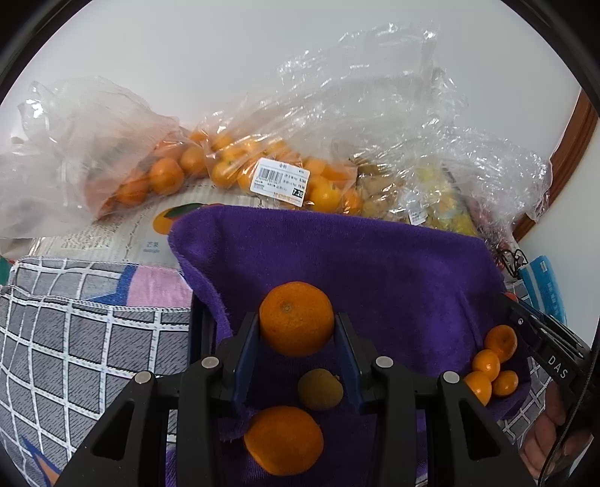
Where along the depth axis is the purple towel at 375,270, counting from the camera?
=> 20.4cm, roughly.
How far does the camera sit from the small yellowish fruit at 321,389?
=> About 11.8cm.
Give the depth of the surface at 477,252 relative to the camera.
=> I'd estimate 22.5cm.
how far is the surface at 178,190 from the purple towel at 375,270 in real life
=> I get 21.7cm.
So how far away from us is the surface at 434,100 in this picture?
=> Close to 19.9cm.
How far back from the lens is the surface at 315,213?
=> I'd say 18.3cm.
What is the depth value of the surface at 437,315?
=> The camera is 19.1cm from the surface at 437,315.
